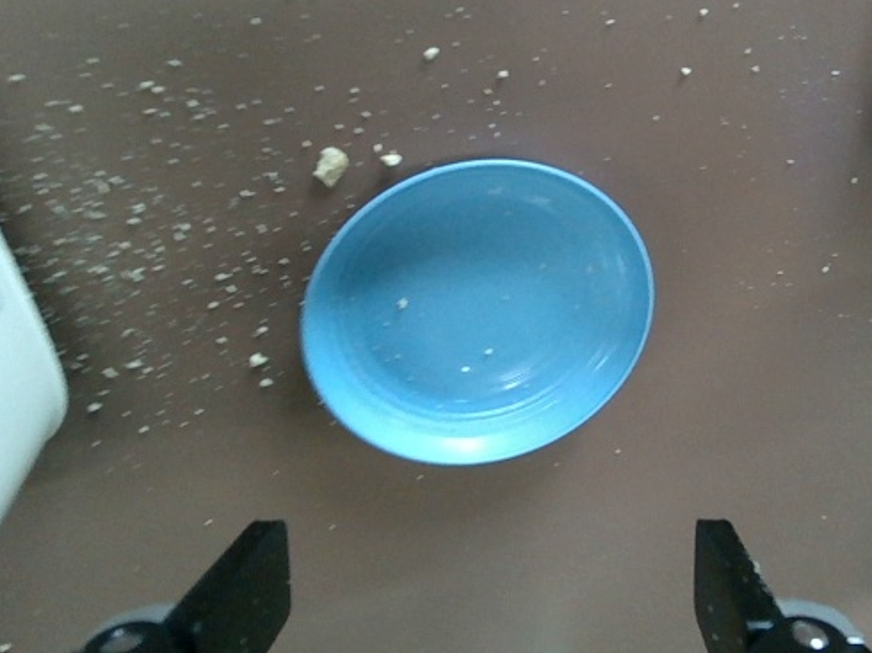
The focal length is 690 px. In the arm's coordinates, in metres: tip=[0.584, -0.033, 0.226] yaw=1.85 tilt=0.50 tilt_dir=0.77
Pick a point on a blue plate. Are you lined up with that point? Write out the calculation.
Blue plate: at (481, 310)
Where the gripper would land: (408, 196)
Offset right in the picture ≈ 0.034 m
Offset up in the picture ≈ -0.081 m
Picture right, in the arm's axes = (cos(yaw), sin(yaw)) = (cos(1.85), sin(1.85)) = (-0.276, 0.961)
Picture up, in the arm's axes = (-sin(yaw), cos(yaw)) = (-0.961, -0.276)
Move = offset right × picture right + offset up × picture up = 0.034 × (-0.276, 0.961) + (-0.081) × (-0.961, -0.276) = (0.068, 0.055) m
Goal = tip + move = (0.584, -0.033) + (0.068, 0.055) = (0.652, 0.022) m
Length of the move = √(0.068² + 0.055²) = 0.087 m
Lined up (within 0.02 m)? 0.087 ≥ 0.02, so no
